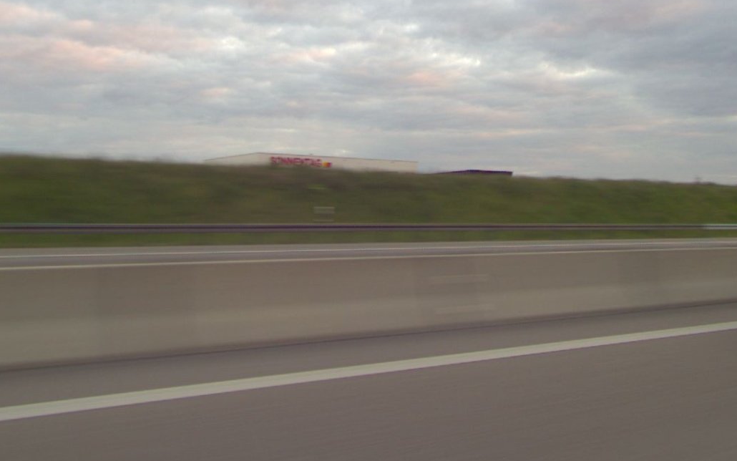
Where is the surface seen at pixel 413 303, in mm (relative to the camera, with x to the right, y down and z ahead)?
(510, 794, 8073)

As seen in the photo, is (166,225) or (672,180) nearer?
(166,225)

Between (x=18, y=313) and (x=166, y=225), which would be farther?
(x=166, y=225)

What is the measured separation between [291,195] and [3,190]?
12.5 m

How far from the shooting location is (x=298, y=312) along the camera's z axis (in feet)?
23.7

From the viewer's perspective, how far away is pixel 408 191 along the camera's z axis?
37623 millimetres

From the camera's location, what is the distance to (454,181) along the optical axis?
40.3 metres

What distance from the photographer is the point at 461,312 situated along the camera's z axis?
8.26m

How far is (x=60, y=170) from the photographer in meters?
28.6

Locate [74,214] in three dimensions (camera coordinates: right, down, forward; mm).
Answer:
(-11334, -601, 26688)

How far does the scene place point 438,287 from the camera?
27.1 feet

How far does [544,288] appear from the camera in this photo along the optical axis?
9182 mm

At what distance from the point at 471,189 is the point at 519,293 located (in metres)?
31.8

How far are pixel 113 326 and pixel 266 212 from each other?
83.7 ft

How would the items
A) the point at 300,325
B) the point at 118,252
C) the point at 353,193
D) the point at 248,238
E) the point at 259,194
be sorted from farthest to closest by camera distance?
the point at 353,193, the point at 259,194, the point at 248,238, the point at 118,252, the point at 300,325

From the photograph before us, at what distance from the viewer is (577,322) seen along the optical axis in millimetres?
8884

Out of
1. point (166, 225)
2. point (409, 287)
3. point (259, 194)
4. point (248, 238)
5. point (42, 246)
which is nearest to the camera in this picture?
point (409, 287)

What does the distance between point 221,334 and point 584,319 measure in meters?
4.76

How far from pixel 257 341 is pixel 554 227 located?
29737mm

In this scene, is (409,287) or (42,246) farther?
(42,246)

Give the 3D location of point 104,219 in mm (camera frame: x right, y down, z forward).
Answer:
(-10251, -412, 26885)

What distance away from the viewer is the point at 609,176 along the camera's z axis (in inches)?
1946

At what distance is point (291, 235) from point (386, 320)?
75.7 feet
